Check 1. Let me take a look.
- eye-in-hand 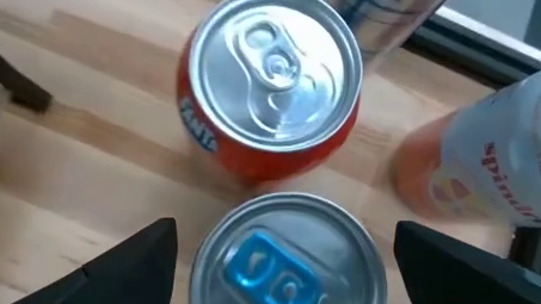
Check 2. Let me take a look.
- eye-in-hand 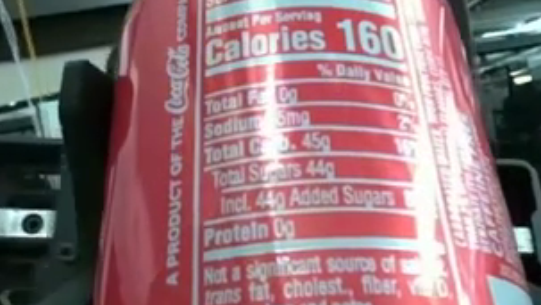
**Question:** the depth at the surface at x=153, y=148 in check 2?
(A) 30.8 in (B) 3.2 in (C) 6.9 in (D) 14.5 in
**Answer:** B

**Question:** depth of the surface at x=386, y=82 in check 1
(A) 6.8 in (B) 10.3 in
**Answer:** B

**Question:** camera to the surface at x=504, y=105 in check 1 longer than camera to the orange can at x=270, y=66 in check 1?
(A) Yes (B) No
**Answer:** A

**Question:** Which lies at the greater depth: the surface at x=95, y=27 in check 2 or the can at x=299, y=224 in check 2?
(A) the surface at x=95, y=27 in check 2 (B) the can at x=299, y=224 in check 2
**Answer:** A

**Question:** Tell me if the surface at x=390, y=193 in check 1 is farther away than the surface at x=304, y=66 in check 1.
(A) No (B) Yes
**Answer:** B

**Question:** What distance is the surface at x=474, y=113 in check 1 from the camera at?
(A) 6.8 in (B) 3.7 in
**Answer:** A

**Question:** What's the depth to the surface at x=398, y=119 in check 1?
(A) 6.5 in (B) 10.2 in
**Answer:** B

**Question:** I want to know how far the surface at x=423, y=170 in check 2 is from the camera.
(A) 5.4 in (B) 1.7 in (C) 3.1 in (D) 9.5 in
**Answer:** C

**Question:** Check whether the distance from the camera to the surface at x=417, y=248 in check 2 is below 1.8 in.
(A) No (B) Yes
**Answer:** A

